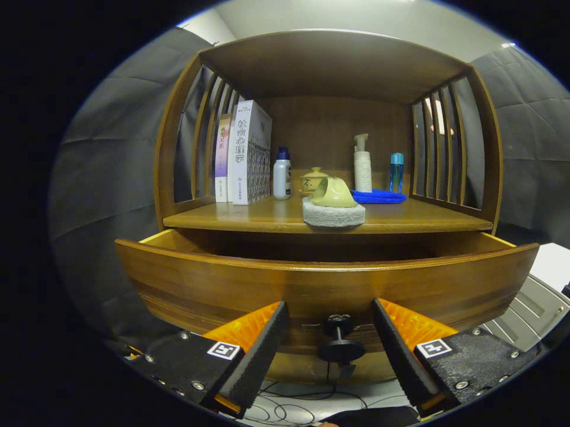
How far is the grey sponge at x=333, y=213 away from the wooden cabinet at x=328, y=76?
Best guess: 0.432 m.

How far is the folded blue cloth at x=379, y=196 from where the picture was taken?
It's about 0.381 m away.

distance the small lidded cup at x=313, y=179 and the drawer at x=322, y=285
Close to 0.340 m.

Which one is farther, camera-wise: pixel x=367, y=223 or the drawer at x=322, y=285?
It's pixel x=367, y=223.

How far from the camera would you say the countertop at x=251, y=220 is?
Close to 0.264 m.

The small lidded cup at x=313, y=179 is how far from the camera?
Depth: 0.437 m.

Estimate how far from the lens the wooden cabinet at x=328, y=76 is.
About 0.368 m.

